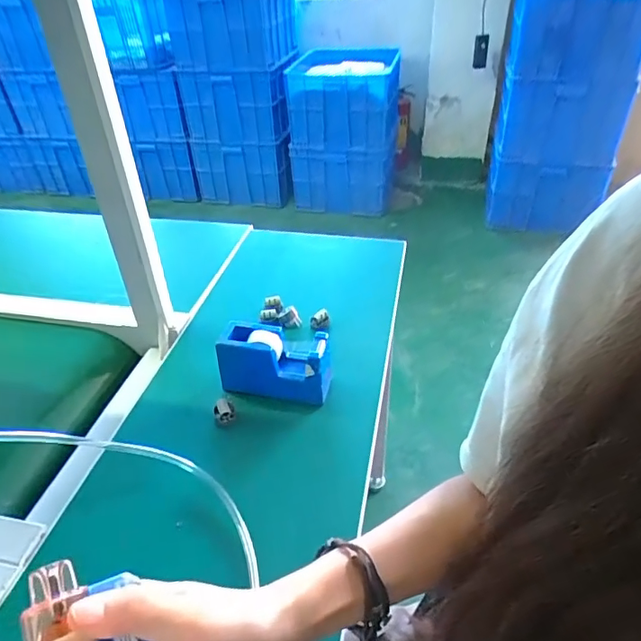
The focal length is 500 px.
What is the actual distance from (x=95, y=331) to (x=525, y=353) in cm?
63.2

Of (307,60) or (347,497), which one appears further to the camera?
(307,60)

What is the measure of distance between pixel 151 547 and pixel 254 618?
0.266 metres

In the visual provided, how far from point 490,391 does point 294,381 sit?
27.7cm

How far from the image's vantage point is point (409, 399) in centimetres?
148.5

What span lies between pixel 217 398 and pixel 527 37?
174.0 cm

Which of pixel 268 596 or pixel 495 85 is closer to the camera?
pixel 268 596

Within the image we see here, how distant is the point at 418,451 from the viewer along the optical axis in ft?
4.553

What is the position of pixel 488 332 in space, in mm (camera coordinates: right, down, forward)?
(594, 43, 1782)

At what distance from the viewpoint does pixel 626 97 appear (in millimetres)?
1704

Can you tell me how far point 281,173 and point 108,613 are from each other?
2.409m

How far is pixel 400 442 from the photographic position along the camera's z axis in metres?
1.392

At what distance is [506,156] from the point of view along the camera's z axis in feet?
6.297

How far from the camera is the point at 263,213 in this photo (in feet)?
7.897

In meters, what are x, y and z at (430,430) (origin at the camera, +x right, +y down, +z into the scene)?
(0.315, 0.315, 1.436)

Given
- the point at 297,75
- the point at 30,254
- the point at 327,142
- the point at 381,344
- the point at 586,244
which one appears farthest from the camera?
the point at 327,142

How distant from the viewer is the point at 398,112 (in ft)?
7.776

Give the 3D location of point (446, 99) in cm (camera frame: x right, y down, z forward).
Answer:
(53.1, -93.4, 212.8)

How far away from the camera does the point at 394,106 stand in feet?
7.537

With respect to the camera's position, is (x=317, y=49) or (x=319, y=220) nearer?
(x=317, y=49)

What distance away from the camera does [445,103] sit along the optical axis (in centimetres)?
214.2

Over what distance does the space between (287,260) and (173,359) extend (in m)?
0.309

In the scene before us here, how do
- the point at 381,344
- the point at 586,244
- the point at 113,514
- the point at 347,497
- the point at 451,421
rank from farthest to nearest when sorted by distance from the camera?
the point at 451,421 > the point at 381,344 > the point at 347,497 > the point at 113,514 > the point at 586,244
